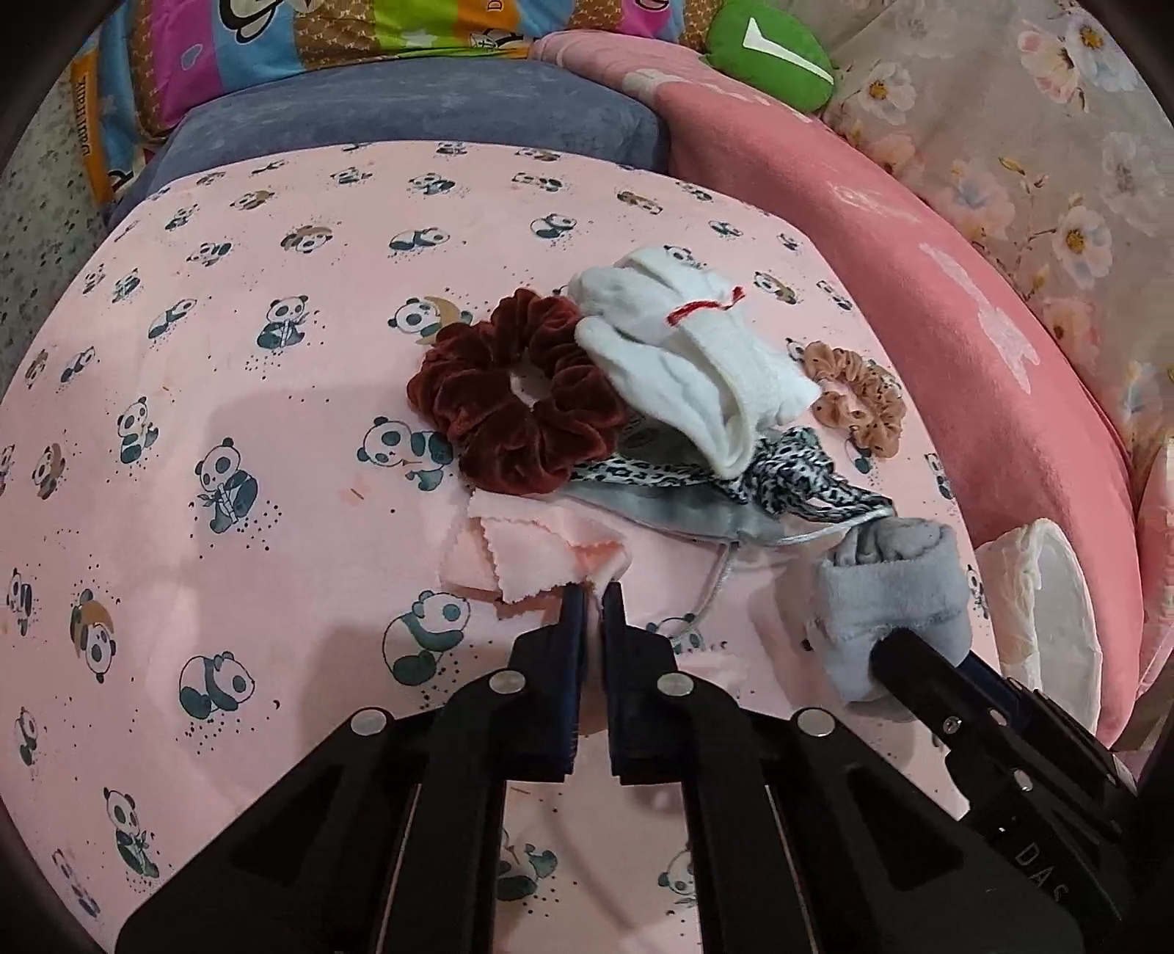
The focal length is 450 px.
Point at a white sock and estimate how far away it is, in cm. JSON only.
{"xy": [703, 376], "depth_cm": 13.6}
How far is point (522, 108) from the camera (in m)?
0.421
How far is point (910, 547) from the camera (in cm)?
11.1
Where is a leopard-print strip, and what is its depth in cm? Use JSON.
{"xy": [789, 475], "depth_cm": 15.0}
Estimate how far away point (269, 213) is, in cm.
19.6
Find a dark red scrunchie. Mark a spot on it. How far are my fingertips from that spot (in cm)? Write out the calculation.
Where the fingertips would meet: at (596, 598), depth ≈ 13.1 cm
Dark red scrunchie: at (515, 448), depth ≈ 13.5 cm
Forward = object depth - fingertip depth = 13.5 - 13.1 = 0.4 cm
Right of the fingertips ≈ -2.4 cm
Down from the fingertips ≈ -4.4 cm
Total distance = √(forward² + right² + down²) = √(0.4² + (-2.4)² + (-4.4)²) = 5.0 cm
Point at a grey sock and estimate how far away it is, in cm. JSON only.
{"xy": [894, 571], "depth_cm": 10.9}
